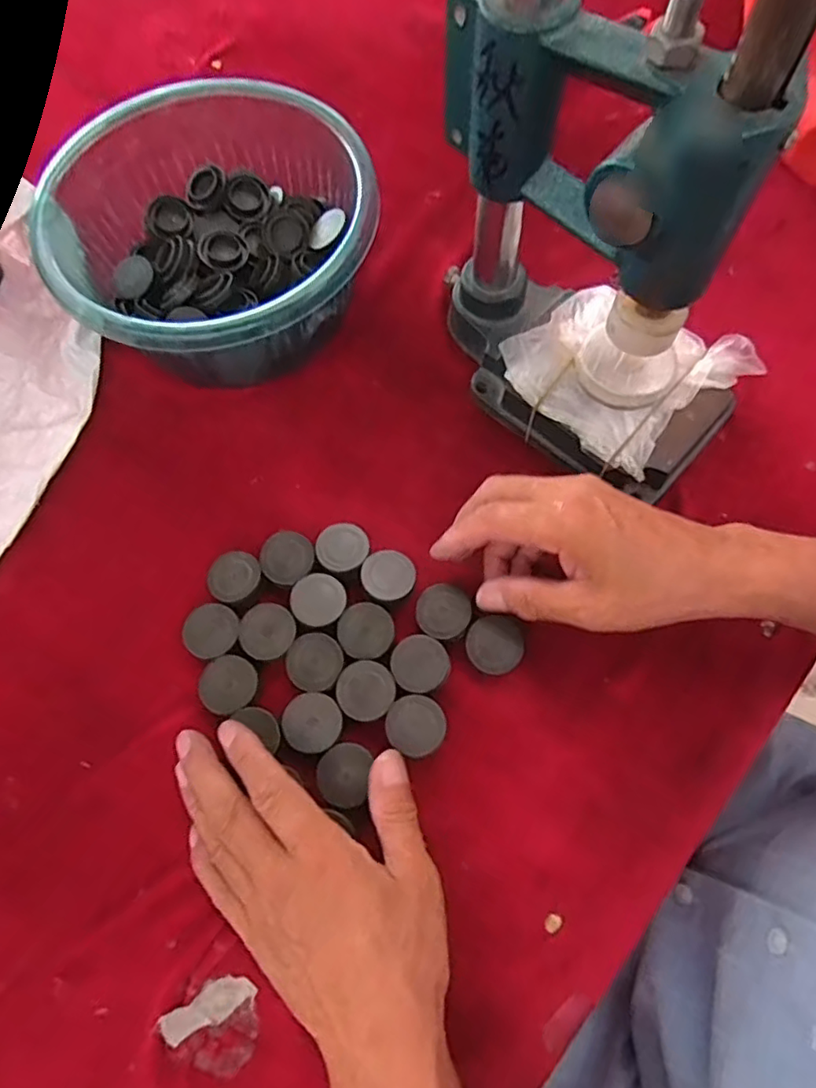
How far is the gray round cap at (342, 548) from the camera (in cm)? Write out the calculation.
Edges: (314, 547), (370, 547)
Real size ≈ 3.5 cm
Apparent size = 370 - 314 = 56 px
Focal length ≈ 620 px
Distance = focal length · real size / apparent size = 620 · 3.5 / 56 = 38.8 cm
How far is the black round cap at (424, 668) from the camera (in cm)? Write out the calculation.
Edges: (389, 664), (450, 664)
Real size ≈ 3.5 cm
Apparent size = 450 - 389 = 61 px
Distance = focal length · real size / apparent size = 620 · 3.5 / 61 = 35.6 cm
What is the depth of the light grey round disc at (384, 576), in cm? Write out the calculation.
Edges: (359, 576), (416, 576)
Real size ≈ 3.4 cm
Apparent size = 416 - 359 = 57 px
Distance = focal length · real size / apparent size = 620 · 3.4 / 57 = 37.0 cm
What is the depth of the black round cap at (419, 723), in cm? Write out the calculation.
Edges: (415, 694), (415, 760)
Real size ≈ 3.6 cm
Apparent size = 760 - 694 = 66 px
Distance = focal length · real size / apparent size = 620 · 3.6 / 66 = 33.8 cm
